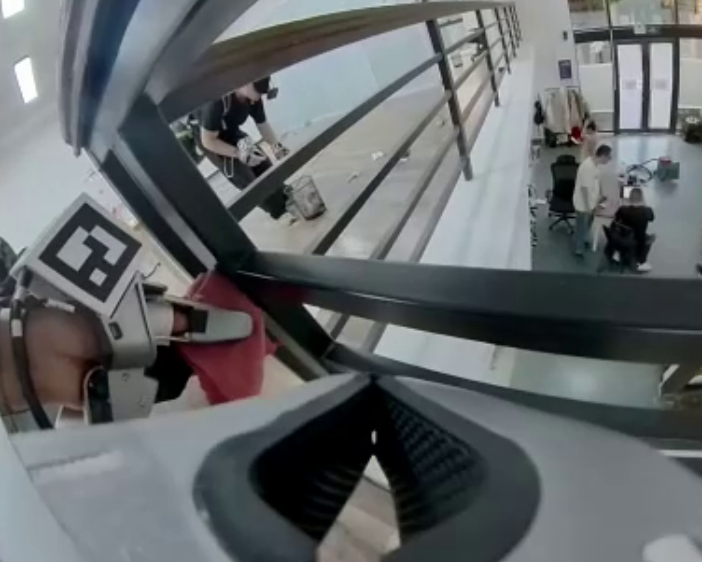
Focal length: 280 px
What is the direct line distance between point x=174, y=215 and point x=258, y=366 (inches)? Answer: 6.6in
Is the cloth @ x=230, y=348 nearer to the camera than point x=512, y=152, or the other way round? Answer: the cloth @ x=230, y=348
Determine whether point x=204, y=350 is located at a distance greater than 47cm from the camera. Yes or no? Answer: no
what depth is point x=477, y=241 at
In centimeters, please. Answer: 105.8cm
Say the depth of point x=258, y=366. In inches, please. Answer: 11.0in
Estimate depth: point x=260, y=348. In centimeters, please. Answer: 28.7cm
